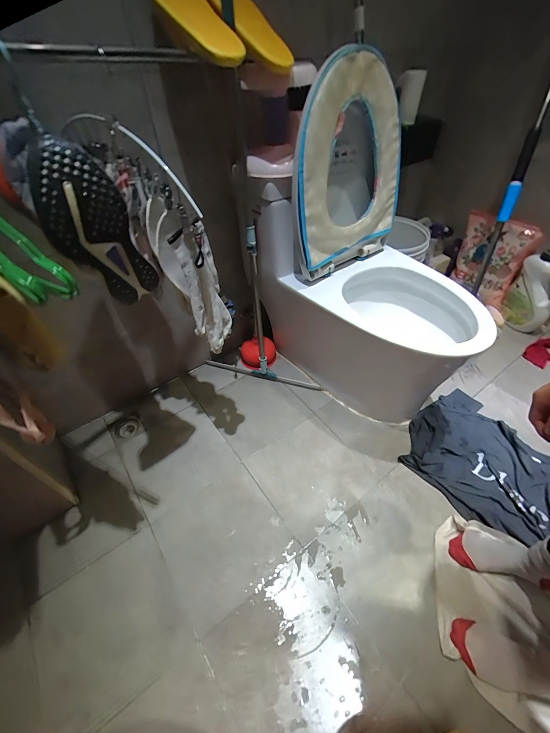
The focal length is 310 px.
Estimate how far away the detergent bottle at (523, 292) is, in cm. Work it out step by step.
Endpoints: (529, 255), (529, 333)
Actual size ≈ 31.2 cm
Apparent size = 333 − 255 = 78 px
Distance from the camera = focal length × actual size / apparent size = 310 × 31.2 / 78 = 124.0 cm
